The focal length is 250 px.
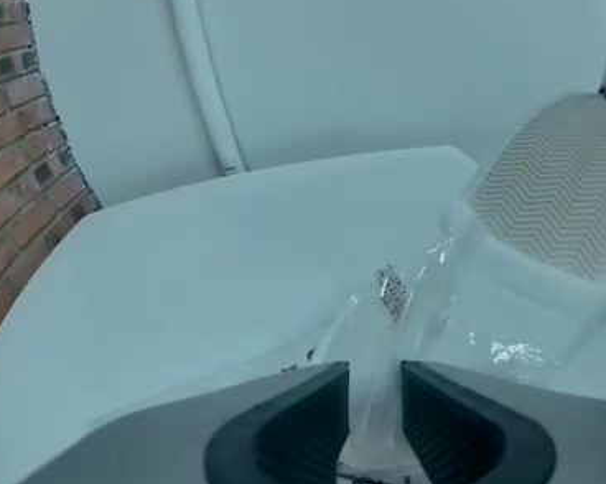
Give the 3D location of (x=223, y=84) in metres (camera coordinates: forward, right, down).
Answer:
(0.426, -0.159, -0.284)

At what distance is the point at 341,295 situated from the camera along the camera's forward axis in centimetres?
19.0

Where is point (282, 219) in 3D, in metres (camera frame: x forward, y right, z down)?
(0.299, -0.024, -0.026)

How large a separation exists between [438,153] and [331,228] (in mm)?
260

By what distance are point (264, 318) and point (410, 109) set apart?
448 mm

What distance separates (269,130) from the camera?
18.70 inches

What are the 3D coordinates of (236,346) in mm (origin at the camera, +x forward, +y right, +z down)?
(177, -51, 75)

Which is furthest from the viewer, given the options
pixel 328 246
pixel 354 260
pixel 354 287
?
pixel 328 246

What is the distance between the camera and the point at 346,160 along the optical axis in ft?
1.342

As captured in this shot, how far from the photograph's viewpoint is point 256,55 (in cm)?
39.0

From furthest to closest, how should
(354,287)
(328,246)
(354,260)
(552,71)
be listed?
(552,71), (328,246), (354,260), (354,287)

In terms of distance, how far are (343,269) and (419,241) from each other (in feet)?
0.255

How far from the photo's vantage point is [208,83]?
1.345 ft

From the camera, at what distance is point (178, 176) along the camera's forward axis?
54.0cm

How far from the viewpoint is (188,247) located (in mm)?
299

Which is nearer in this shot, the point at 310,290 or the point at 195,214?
the point at 310,290

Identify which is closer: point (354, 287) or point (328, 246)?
point (354, 287)

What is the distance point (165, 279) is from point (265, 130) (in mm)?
338

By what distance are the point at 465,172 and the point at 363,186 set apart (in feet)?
0.512

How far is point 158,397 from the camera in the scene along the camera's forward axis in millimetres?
167

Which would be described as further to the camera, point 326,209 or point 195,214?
point 195,214

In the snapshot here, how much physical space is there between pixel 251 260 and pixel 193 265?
6.9 cm

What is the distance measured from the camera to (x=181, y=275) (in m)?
0.260
